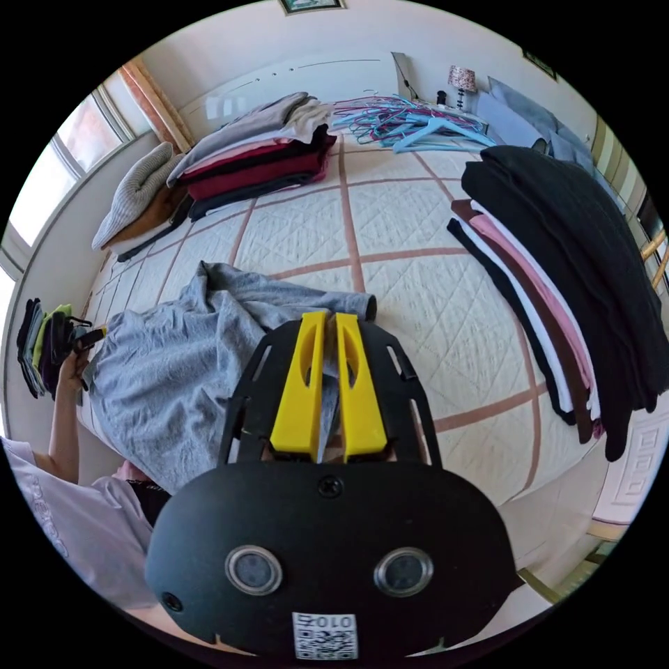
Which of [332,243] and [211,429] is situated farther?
[332,243]

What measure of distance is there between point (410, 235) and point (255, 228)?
0.233 meters

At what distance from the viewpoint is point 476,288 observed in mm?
176

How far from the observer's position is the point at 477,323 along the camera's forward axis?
164 mm

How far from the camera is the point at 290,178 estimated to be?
0.259 m

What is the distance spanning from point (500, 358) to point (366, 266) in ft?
0.564

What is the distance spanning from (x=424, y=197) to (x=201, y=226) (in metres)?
0.428

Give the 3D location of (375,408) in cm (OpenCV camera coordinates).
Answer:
(1.6, 2.5, 7.1)

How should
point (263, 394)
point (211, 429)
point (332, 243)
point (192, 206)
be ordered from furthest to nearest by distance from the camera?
point (192, 206), point (332, 243), point (211, 429), point (263, 394)

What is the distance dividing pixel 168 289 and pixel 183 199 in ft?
1.018

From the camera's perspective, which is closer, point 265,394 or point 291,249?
point 265,394

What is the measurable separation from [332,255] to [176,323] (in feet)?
0.717

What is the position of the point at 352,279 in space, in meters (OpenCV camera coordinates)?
(0.022, -0.069, 0.204)

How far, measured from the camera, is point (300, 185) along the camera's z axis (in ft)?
0.930

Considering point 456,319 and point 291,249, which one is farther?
point 291,249

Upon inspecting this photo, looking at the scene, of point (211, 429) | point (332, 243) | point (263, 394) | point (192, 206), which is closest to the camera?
point (263, 394)

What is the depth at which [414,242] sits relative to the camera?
206mm

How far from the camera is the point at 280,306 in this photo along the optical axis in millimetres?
194

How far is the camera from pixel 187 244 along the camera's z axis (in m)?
0.303

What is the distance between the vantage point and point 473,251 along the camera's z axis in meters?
0.186

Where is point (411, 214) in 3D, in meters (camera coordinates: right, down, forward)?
(0.108, -0.176, 0.222)

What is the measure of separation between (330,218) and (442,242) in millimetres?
154

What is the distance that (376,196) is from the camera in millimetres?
245
